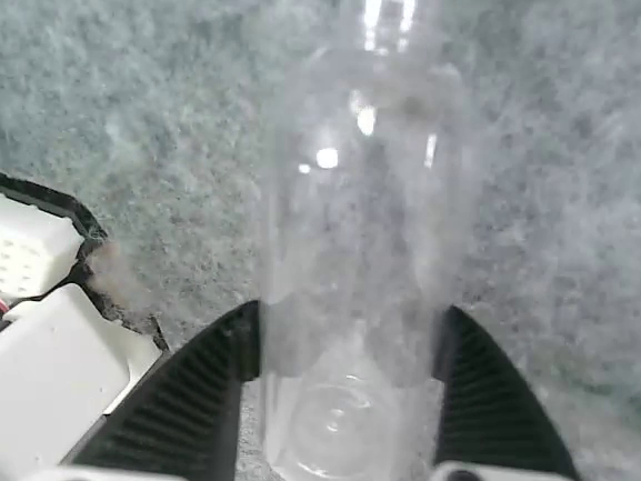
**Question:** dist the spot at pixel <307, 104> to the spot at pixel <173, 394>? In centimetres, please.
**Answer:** I get 6.9 centimetres.

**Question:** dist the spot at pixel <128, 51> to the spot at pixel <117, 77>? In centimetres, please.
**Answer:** I get 1.0 centimetres.

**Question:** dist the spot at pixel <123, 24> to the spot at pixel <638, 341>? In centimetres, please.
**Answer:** I get 15.7 centimetres.

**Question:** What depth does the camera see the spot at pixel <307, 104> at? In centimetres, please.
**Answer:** It's 11.7 centimetres away.

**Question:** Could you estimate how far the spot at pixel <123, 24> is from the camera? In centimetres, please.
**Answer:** I'd say 13.1 centimetres.

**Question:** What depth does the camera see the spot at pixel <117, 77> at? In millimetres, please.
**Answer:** Its depth is about 141 millimetres.

